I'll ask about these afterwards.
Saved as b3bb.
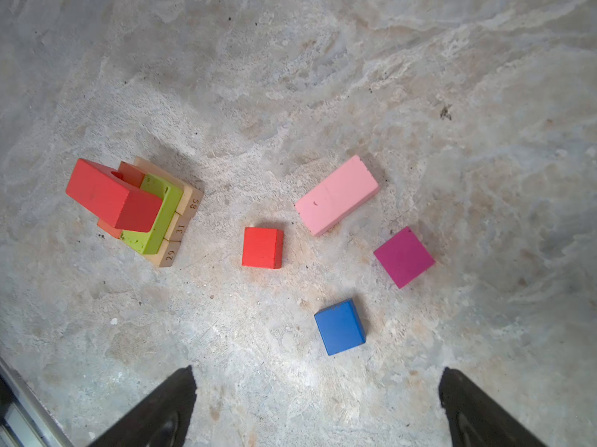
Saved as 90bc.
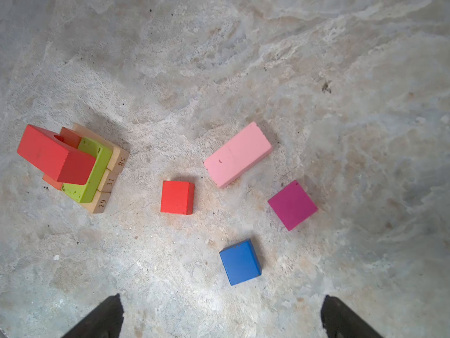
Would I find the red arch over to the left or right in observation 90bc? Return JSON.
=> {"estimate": "left"}
